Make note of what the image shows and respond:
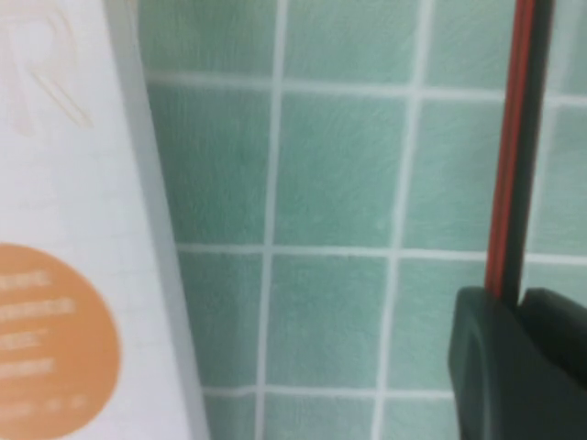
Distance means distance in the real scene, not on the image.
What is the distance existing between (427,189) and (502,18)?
0.176ft

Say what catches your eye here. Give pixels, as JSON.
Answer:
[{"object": "pen", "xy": [514, 137]}]

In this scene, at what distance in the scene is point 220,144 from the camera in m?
0.17

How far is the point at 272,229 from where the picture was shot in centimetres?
17.5

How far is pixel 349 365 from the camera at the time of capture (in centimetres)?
18.8

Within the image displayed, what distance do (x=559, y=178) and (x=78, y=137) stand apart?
0.463 ft

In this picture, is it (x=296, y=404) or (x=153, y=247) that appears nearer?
(x=153, y=247)

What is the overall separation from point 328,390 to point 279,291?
0.131ft

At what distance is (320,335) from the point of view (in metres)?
0.18

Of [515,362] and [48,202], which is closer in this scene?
[515,362]

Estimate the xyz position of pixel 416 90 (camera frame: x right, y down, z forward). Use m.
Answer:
(0.039, -0.041, 0.167)

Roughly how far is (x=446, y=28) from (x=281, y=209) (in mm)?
72

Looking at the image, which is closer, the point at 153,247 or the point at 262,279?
the point at 153,247

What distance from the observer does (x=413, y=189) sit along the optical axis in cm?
17.4

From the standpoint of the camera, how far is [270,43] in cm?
16.2

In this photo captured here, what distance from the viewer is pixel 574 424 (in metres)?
0.07

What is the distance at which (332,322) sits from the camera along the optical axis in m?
0.18

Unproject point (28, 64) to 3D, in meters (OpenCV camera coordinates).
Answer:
(-0.055, -0.035, 0.120)
